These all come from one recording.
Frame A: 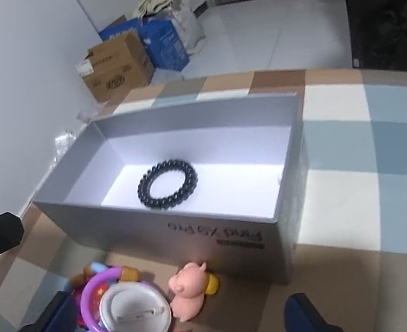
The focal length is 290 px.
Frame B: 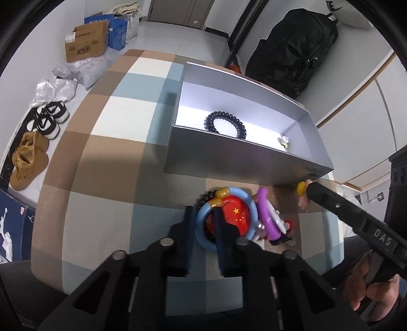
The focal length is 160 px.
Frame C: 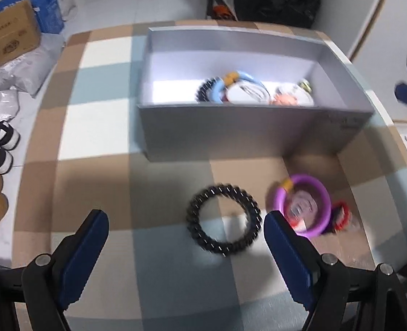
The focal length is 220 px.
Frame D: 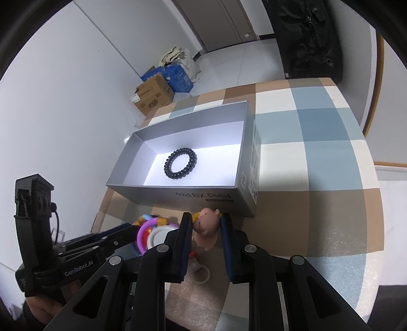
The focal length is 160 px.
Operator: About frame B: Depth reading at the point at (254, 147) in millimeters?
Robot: 108 mm or so.
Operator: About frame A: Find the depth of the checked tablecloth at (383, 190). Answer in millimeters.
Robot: Estimated at 171 mm.
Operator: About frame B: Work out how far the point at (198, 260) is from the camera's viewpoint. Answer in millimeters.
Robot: The point at (198, 260) sits about 118 mm away.
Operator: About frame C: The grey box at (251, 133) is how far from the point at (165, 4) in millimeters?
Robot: Straight line: 1479 mm.
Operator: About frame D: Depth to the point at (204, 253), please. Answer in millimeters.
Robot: 142 mm from the camera.
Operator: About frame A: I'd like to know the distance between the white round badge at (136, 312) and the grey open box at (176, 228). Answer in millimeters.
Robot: 56 mm
